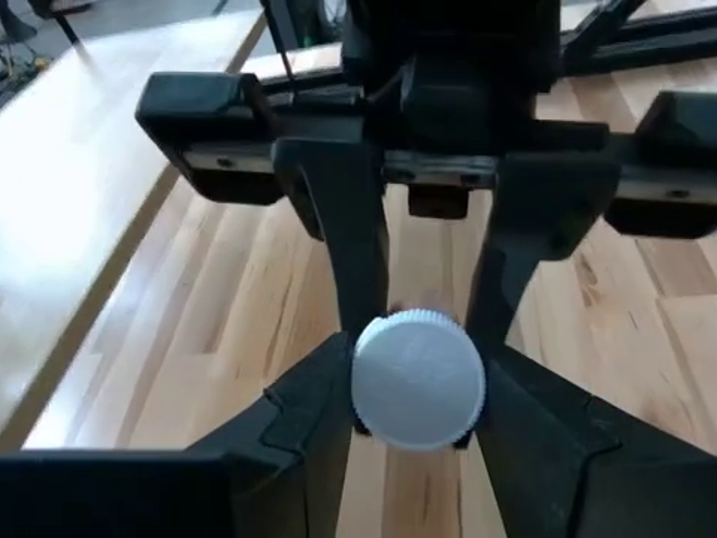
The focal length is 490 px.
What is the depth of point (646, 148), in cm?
13.5
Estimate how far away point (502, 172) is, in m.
0.129
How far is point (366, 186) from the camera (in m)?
0.139
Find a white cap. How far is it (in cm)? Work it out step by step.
Location: (416, 380)
Edge pixels: (418, 307), (418, 450)
Span in the image = 450 − 307 = 143 px
True span ≈ 2.7 cm
Depth = focal length × true span ÷ span in the image = 490 × 2.7 ÷ 143 = 9.3 cm
